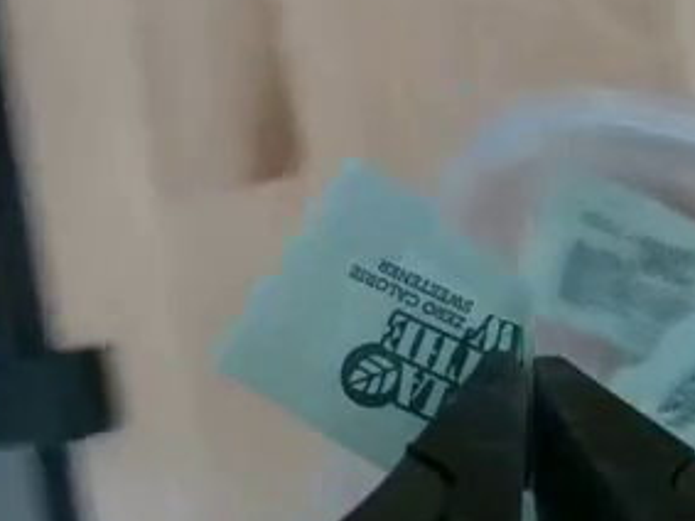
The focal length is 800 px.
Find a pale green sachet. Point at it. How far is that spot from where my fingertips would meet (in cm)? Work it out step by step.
Where the fingertips would meet: at (519, 388), depth ≈ 10.9 cm
Pale green sachet: at (627, 266), depth ≈ 17.1 cm
Forward = object depth − fingertip depth = 17.1 − 10.9 = 6.2 cm
Right of the fingertips ≈ 2.9 cm
Down from the fingertips ≈ -1.5 cm
Distance = √(forward² + right² + down²) = √(6.2² + 2.9² + (-1.5)²) = 7.0 cm
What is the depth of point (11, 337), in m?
0.241
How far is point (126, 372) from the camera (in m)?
0.230
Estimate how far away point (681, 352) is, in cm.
16.6
